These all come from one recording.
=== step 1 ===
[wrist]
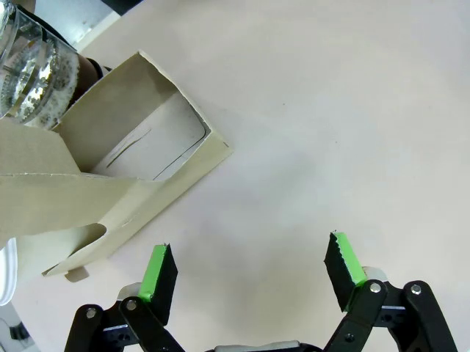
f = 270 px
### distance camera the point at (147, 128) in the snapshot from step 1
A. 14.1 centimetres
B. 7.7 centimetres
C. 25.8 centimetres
C

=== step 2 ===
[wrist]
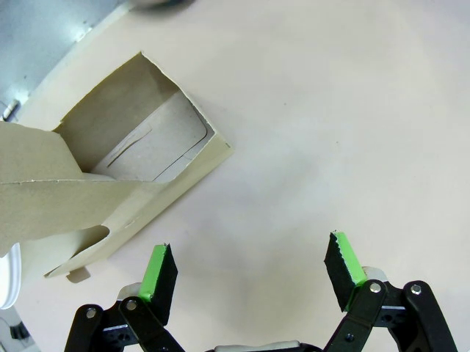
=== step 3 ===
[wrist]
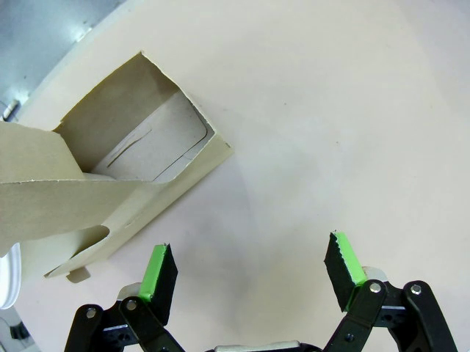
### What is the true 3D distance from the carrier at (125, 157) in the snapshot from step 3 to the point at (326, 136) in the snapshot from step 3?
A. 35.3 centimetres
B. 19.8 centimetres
B

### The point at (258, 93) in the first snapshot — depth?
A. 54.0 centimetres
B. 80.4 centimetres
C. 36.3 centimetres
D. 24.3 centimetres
D

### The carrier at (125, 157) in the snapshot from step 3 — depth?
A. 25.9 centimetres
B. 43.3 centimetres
A

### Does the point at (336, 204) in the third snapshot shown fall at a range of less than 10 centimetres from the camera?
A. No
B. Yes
A

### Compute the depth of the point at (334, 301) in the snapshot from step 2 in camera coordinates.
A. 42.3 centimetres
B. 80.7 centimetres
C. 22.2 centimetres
C

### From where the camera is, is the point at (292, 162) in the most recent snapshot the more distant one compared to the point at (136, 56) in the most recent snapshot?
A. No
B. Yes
B

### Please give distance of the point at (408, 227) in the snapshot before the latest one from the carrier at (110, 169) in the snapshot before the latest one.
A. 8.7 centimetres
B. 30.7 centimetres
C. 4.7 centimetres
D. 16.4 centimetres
B

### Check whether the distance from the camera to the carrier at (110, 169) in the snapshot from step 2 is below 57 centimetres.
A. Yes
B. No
A

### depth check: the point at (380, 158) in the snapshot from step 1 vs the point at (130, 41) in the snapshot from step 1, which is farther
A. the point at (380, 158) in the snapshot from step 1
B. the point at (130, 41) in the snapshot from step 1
B

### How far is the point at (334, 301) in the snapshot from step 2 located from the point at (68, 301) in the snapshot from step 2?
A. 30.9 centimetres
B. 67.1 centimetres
A

